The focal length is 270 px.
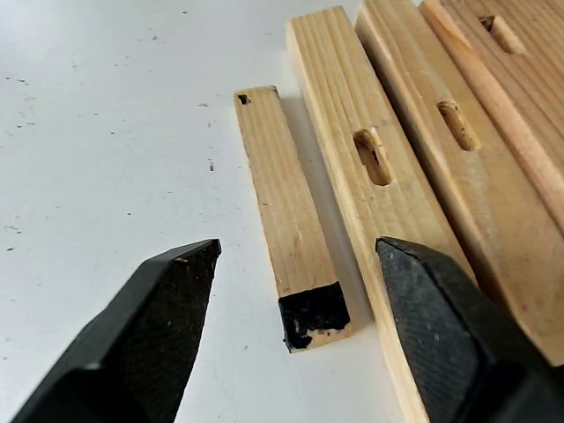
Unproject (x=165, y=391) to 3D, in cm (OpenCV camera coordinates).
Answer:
(-3.0, 3.9, 6.4)

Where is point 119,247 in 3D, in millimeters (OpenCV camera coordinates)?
(-81, 9, 128)

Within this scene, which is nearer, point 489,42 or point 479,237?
point 479,237

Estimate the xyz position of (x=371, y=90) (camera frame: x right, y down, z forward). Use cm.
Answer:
(4.2, -7.1, 13.7)

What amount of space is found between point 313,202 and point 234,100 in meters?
0.078

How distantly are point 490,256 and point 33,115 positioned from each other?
248 millimetres

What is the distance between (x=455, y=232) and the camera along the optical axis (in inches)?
4.44

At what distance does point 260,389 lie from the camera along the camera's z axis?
0.104 metres

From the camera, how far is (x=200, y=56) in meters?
0.180

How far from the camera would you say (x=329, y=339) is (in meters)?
0.106

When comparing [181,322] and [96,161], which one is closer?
[181,322]

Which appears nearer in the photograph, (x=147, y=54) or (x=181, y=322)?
(x=181, y=322)

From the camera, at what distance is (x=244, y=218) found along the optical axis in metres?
0.135

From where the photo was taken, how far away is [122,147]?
0.491 ft

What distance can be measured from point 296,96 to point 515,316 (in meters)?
0.156

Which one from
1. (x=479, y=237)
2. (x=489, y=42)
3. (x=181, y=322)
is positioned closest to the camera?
(x=181, y=322)

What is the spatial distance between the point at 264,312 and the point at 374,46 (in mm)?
157

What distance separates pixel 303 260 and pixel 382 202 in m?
0.042

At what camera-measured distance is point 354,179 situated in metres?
0.118

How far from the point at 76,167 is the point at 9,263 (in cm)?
5.6

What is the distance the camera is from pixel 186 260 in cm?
7.5

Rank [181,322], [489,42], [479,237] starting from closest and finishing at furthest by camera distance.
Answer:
[181,322] < [479,237] < [489,42]

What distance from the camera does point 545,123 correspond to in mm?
118
